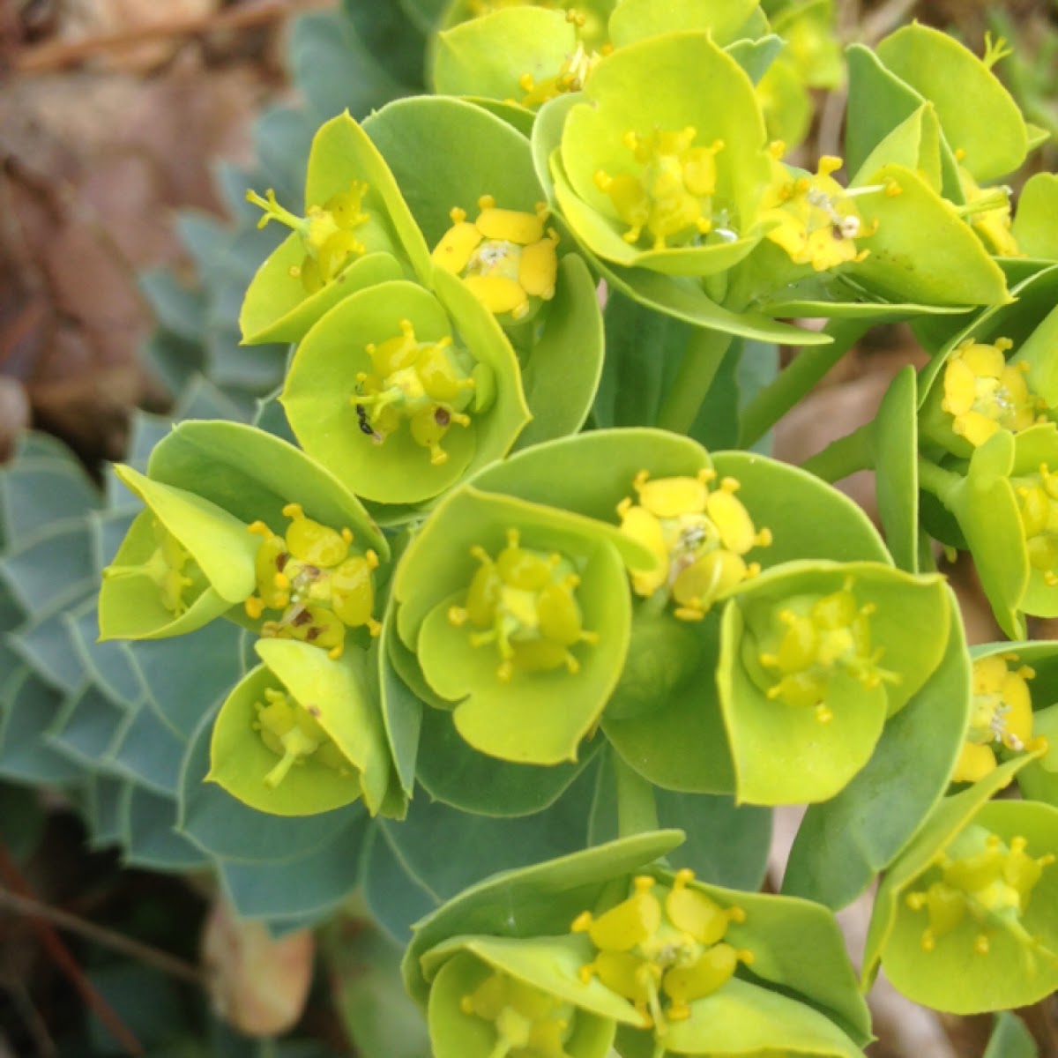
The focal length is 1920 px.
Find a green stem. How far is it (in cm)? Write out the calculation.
Position in the image: (798, 380)
Edges: (739, 438), (862, 319)
Size in pixels = sqrt((862 - 739)^2 + (438 - 319)^2) = 171 px
True size ≈ 1.2 cm
Depth = focal length * true size / size in pixels = 1920 * 1.2 / 171 = 13.5 cm
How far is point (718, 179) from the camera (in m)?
0.115
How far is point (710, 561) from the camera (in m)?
0.106
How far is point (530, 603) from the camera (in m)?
0.105
